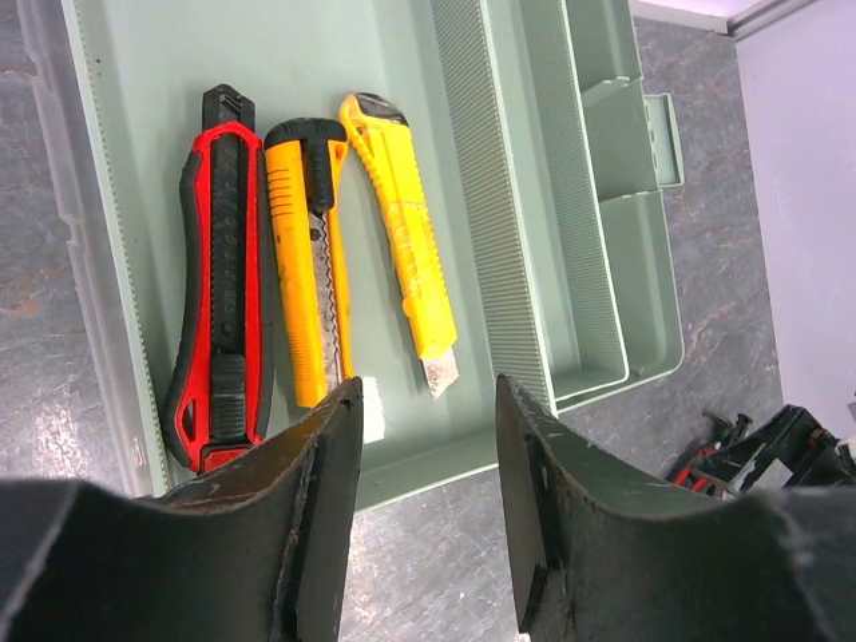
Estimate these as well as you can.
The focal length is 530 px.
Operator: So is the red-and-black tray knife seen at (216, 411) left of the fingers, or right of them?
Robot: Left.
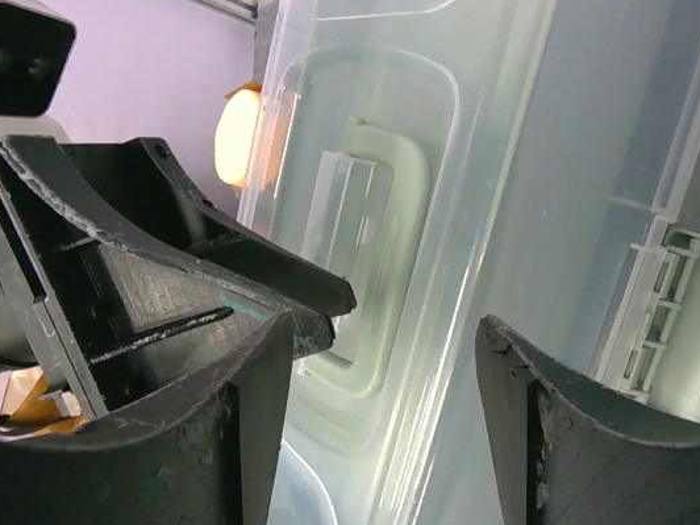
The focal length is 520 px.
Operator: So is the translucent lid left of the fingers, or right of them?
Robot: Right.
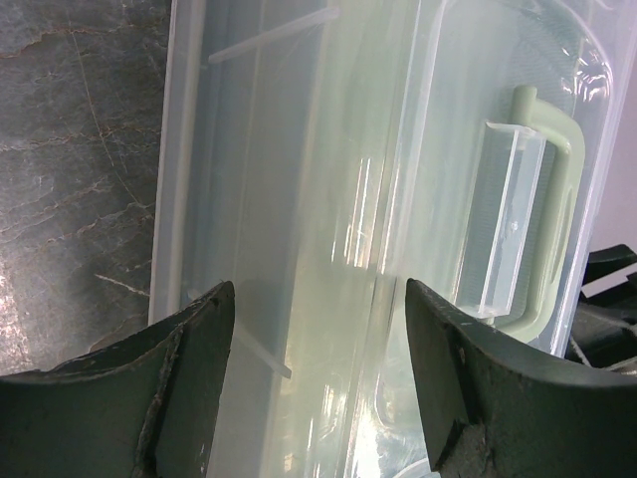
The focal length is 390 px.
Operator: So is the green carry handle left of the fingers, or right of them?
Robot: Right.
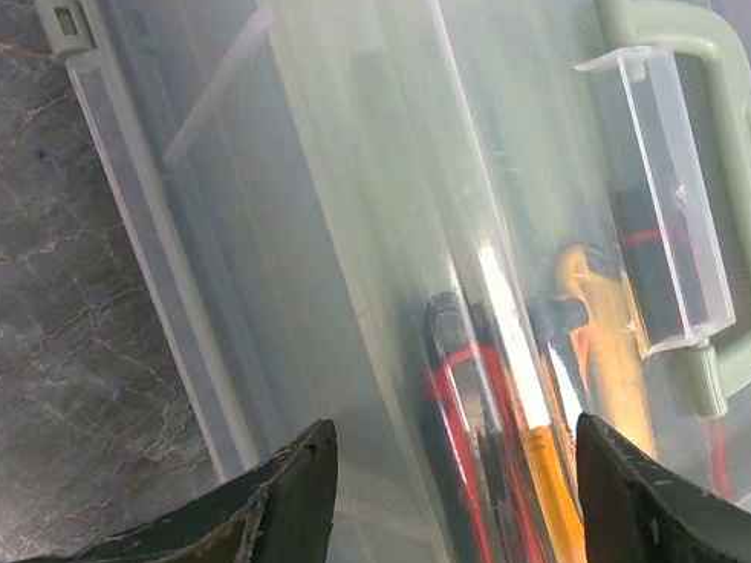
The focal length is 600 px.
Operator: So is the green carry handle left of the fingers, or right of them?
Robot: Right.
